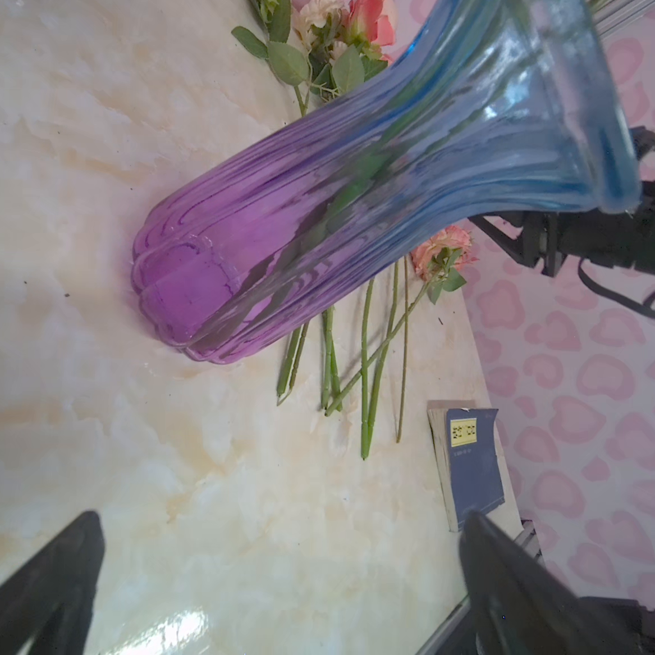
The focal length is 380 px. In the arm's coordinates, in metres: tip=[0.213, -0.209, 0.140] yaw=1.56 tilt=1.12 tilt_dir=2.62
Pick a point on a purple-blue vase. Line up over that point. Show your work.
Purple-blue vase: at (488, 125)
Going straight down, the gripper lands at: (72, 524)
Gap right in the image ≈ 0.024 m
Gap up in the image ≈ 0.101 m
Image right, in the arm's axes = (cos(yaw), sin(yaw)) = (cos(1.56), sin(1.56)) = (0.011, 1.000)
Image up, in the arm's axes = (-sin(yaw), cos(yaw)) = (-1.000, 0.011)
Move = gap right × image right + gap up × image up = 0.024 × (0.011, 1.000) + 0.101 × (-1.000, 0.011) = (-0.101, 0.025) m
Target = tip + move = (0.213, -0.209) + (-0.101, 0.025) = (0.112, -0.184) m
Distance to move = √((-0.101)² + 0.025²) = 0.104 m
Already lined up (within 0.02 m)? 0.104 ≥ 0.02, so no
